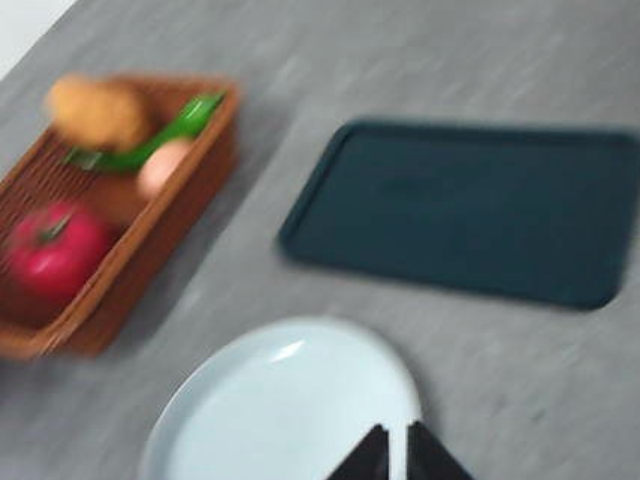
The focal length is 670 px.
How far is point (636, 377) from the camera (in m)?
0.398
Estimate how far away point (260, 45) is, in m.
0.732
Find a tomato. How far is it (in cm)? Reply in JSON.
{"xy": [62, 241], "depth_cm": 51.0}
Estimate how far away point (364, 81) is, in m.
0.639
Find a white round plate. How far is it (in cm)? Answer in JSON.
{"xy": [268, 416], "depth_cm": 45.1}
